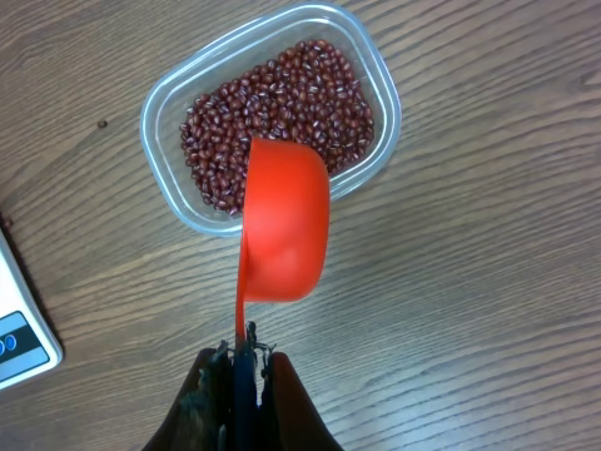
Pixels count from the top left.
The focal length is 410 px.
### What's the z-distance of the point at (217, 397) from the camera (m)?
roughly 0.069 m

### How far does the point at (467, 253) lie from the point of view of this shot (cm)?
roughly 32.6 cm

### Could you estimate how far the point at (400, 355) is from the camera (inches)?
roughly 13.4 in

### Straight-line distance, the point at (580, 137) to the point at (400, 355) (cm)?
roughly 20.8 cm

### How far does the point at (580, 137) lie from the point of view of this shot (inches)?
roughly 12.3 in

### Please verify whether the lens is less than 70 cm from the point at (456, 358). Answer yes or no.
yes

